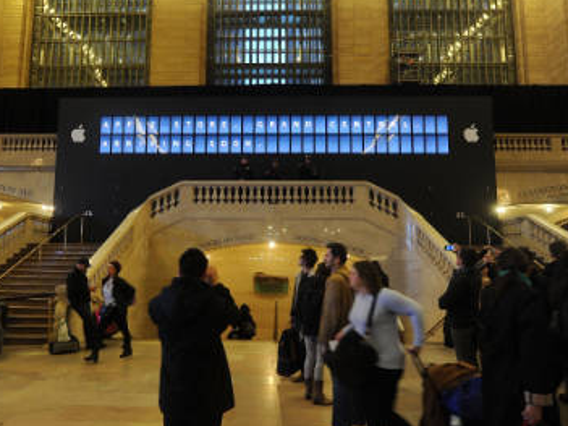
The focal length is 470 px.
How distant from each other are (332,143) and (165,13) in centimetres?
1394

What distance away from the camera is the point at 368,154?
609 inches

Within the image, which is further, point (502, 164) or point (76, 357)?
point (502, 164)

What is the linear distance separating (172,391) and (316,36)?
24967 mm

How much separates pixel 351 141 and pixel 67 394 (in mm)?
12312

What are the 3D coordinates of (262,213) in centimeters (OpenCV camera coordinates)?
(-62, 0, 1308)

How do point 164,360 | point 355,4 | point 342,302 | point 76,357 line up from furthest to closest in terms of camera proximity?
point 355,4 > point 76,357 > point 342,302 > point 164,360

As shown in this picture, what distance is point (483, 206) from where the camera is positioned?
1519 cm

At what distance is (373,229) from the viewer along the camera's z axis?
42.0 ft

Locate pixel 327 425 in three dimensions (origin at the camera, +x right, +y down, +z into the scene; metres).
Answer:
(0.39, 1.94, 4.33)

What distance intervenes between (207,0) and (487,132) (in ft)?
54.1

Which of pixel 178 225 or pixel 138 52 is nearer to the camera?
pixel 178 225

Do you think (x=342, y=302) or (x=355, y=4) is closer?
(x=342, y=302)

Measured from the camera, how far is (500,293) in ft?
9.78

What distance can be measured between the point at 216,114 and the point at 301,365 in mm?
11622

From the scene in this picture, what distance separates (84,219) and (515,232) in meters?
12.8

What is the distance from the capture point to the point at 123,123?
15454 mm

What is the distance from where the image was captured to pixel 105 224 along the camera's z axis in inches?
582

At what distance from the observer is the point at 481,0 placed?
25.8 m

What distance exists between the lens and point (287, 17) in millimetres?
25210

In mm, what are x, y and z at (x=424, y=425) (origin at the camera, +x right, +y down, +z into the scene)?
(977, 1489, 3377)

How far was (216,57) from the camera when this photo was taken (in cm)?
2488

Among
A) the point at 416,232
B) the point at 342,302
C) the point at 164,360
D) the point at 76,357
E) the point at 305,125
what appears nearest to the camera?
the point at 164,360
